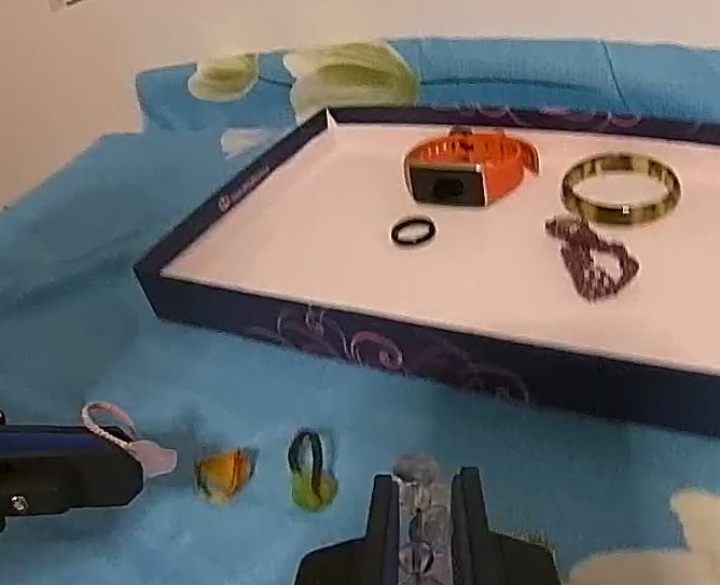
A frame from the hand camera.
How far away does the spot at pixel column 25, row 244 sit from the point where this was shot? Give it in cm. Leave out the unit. 45.7
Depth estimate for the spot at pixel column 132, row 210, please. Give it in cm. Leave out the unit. 44.5
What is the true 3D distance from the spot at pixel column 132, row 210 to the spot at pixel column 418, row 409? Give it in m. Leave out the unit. 0.292
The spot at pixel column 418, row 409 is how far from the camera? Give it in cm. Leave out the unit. 24.1
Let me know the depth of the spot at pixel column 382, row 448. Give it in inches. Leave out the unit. 9.1
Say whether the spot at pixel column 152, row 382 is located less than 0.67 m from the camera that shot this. Yes.
